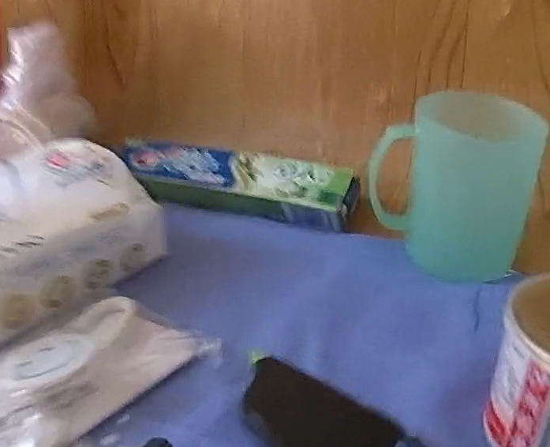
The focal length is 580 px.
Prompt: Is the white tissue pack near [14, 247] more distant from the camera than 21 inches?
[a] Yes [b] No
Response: [b] No

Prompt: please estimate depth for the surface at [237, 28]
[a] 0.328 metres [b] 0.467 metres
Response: [b] 0.467 metres

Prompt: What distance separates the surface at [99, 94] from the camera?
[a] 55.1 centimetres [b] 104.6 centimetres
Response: [a] 55.1 centimetres

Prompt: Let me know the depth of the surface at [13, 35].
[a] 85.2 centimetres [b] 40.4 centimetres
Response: [b] 40.4 centimetres

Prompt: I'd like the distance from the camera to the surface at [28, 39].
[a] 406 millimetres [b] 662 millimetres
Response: [a] 406 millimetres

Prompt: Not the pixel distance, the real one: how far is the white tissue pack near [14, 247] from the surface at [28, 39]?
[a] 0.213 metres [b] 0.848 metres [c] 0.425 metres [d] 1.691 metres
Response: [a] 0.213 metres

